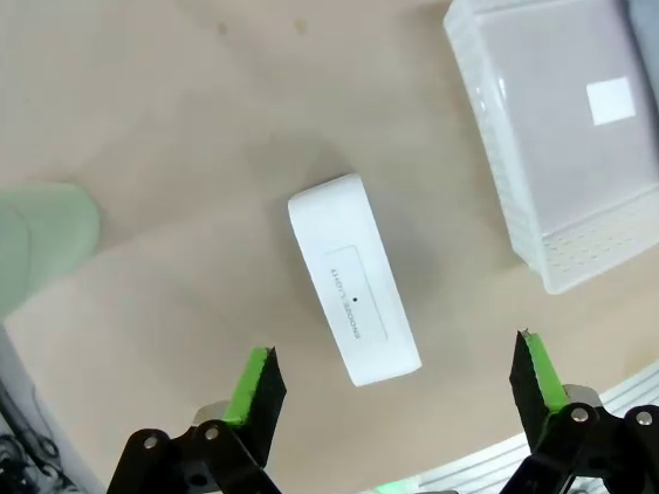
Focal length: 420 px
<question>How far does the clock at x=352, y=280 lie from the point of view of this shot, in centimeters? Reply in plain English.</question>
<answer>The z-distance from the camera to the clock at x=352, y=280 is 25 cm.</answer>
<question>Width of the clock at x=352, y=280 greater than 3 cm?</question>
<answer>yes</answer>
